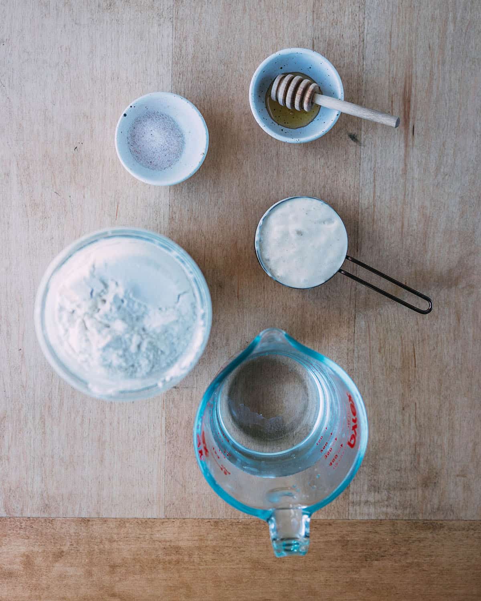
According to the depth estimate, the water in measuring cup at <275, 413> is 554 mm from the camera.
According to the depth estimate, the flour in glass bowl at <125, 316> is 473 mm from the camera.
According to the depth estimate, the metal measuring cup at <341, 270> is 533 mm from the camera.
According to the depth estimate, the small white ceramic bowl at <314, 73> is 547 mm from the camera.
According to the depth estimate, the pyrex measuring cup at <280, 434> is 547 mm from the camera.
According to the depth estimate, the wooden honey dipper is 527 mm from the camera.
